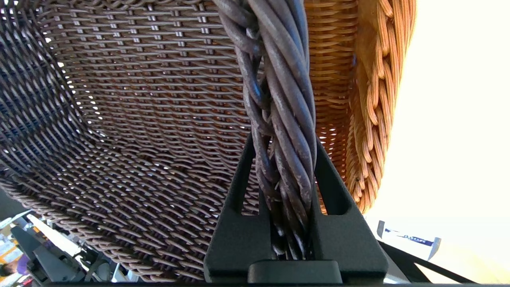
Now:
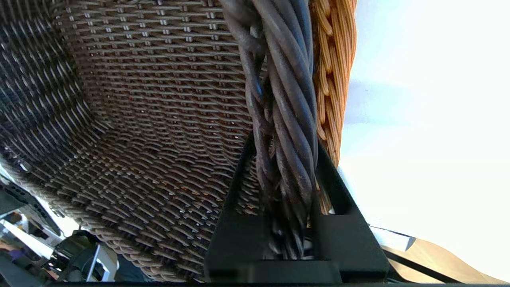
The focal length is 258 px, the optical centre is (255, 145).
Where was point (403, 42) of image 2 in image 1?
[442, 44]
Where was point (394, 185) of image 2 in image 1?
[427, 188]
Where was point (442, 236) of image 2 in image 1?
[478, 242]
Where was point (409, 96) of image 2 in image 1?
[446, 98]
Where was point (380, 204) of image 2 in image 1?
[411, 207]
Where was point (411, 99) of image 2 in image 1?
[448, 100]
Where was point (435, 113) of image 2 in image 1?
[473, 115]
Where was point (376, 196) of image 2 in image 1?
[407, 199]
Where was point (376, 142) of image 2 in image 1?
[409, 144]
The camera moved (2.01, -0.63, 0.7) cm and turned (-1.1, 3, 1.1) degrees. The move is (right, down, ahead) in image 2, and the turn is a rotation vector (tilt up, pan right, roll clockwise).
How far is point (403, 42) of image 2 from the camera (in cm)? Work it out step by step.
In image 1: (442, 44)
Lens distortion: small
With the camera's turn undone = (442, 44) rotated by (1.1, -3, -1.1) degrees = (422, 39)
Parallax in x = 422 − 403 = 19 px
Pixels from centre = 422 − 255 = 167 px
Depth = (focal length × move right − pixels from centre × move ahead) / parallax = (258 × 2.01 − 167 × 0.7) / 19 = (518.58 − 116.9) / 19 = 401.68 / 19 = 21.1 cm
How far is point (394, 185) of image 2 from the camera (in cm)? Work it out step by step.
In image 1: (427, 188)
Lens distortion: small
With the camera's turn undone = (427, 188) rotated by (1.1, -3, -1.1) degrees = (408, 179)
Parallax in x = 408 − 394 = 14 px
Pixels from centre = 408 − 255 = 153 px
Depth = (focal length × move right − pixels from centre × move ahead) / parallax = (258 × 2.01 − 153 × 0.7) / 14 = (518.58 − 107.1) / 14 = 411.48 / 14 = 29.4 cm
